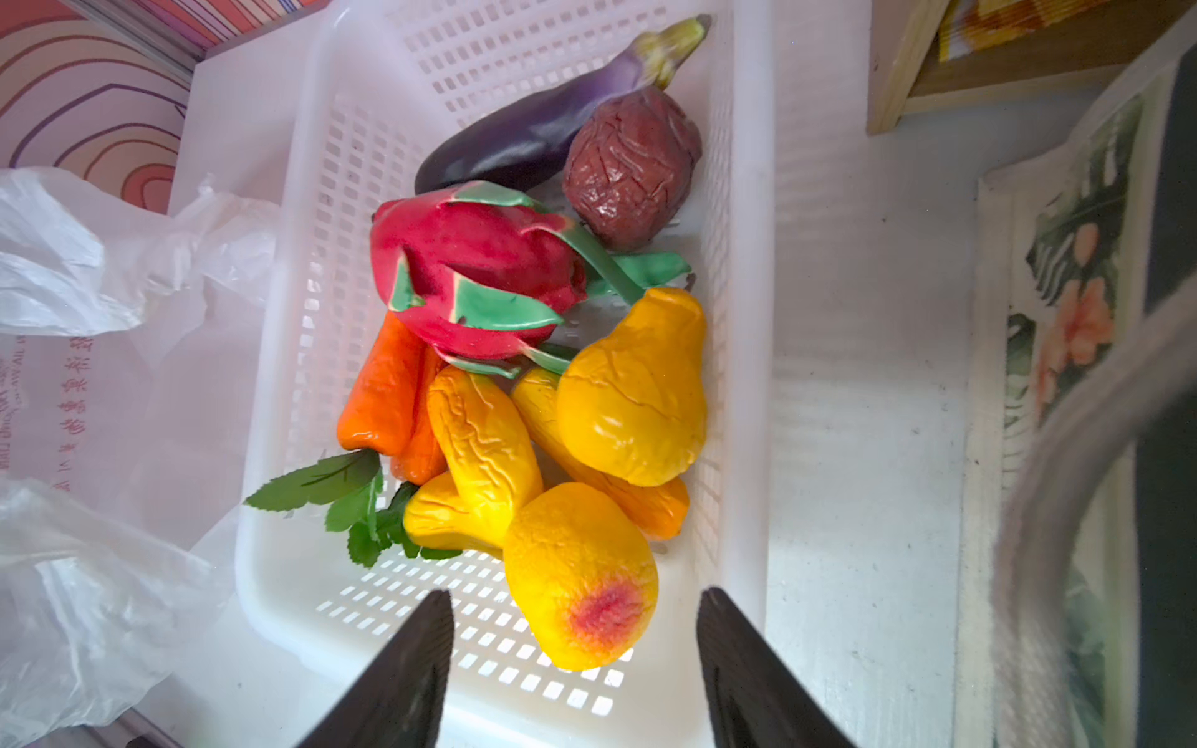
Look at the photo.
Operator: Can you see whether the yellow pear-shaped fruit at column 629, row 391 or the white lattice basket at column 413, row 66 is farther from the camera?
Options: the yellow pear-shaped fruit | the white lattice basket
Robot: the white lattice basket
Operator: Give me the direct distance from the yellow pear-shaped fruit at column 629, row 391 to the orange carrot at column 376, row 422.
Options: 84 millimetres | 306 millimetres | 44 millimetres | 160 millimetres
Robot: 160 millimetres
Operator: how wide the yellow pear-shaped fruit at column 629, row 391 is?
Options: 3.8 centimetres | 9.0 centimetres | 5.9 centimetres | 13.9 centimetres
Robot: 5.9 centimetres
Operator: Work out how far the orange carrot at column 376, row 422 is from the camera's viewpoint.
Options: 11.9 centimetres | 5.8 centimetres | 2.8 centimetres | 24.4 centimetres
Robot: 24.4 centimetres
